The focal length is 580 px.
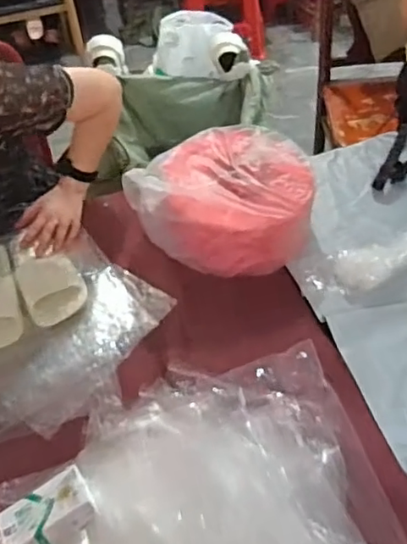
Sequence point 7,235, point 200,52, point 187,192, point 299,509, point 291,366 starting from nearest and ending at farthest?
point 299,509 < point 291,366 < point 187,192 < point 7,235 < point 200,52

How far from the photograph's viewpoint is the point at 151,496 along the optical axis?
74.1 cm

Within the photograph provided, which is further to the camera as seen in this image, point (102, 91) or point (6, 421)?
point (102, 91)

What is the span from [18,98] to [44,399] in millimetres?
451

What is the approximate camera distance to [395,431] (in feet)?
2.733

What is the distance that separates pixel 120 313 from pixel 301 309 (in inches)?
11.71

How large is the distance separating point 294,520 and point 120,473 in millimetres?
218

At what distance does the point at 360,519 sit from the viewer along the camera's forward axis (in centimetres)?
73.8

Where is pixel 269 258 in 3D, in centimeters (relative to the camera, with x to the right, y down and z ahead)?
(11.2, -2.6, 98.9)

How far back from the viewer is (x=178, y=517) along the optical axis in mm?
722

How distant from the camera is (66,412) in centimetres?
86.2

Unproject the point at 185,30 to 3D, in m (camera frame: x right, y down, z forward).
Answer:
(-0.049, -0.651, 1.501)

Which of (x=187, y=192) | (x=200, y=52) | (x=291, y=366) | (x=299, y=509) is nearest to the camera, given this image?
(x=299, y=509)

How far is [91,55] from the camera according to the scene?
143.1 centimetres

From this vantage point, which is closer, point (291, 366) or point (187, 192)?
point (291, 366)

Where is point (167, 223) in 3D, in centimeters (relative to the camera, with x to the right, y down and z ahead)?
(-5.8, -8.3, 95.1)

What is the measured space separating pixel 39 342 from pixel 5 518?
0.271 metres

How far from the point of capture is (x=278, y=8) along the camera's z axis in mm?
2478

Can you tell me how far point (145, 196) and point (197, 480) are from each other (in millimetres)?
438

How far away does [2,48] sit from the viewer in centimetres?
130.1

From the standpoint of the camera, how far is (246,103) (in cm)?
138.8

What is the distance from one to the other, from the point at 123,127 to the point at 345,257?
0.727 meters

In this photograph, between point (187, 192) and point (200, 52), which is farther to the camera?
point (200, 52)
